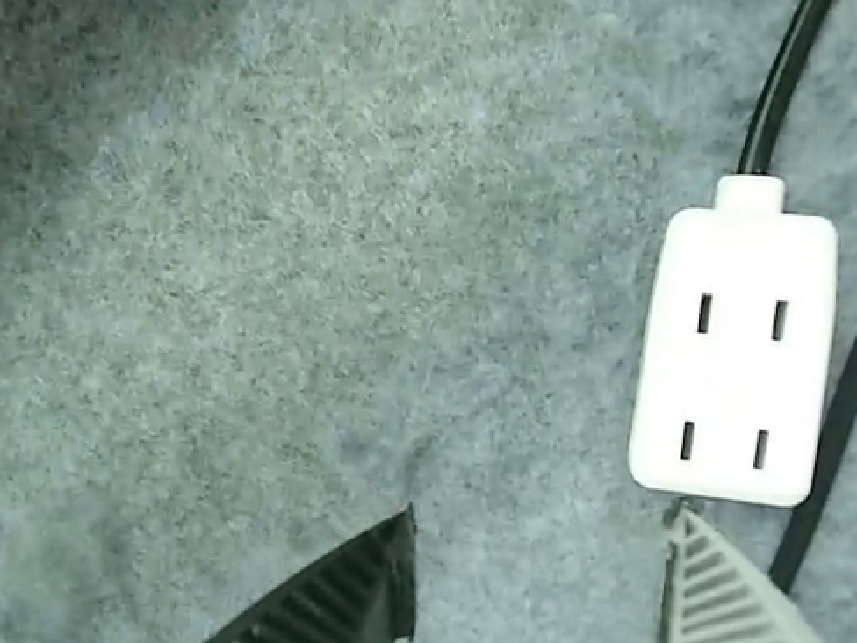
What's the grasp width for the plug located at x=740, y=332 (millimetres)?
30
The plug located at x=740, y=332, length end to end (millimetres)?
56
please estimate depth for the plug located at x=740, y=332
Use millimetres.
133
